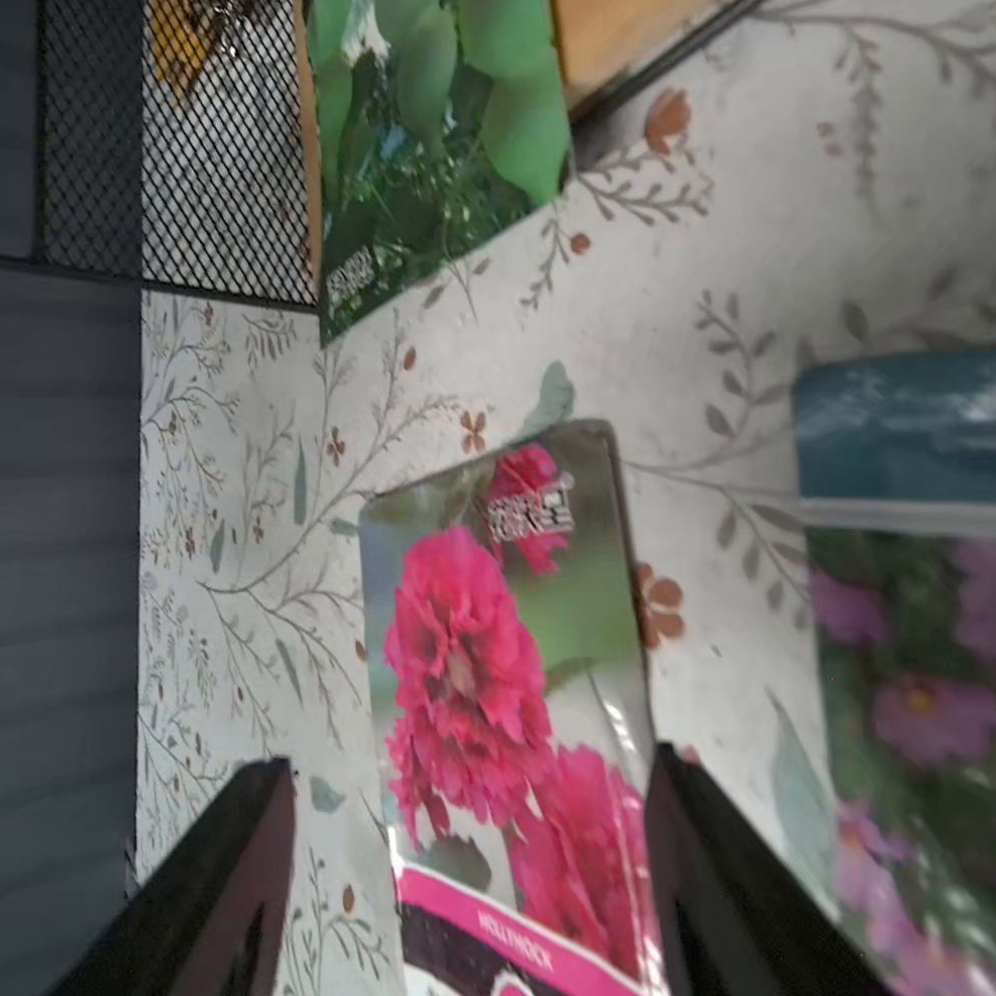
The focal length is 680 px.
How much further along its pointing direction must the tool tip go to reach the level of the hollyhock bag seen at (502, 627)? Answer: Approx. 6.8 centimetres.
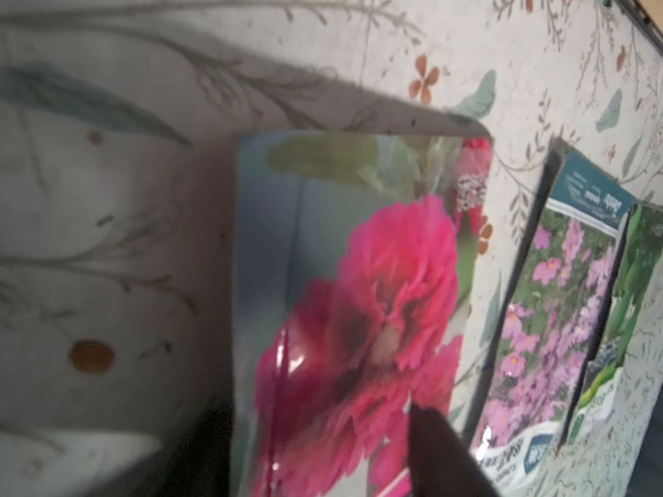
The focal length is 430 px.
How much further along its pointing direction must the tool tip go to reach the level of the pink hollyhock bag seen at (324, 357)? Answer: Approx. 1.5 centimetres.
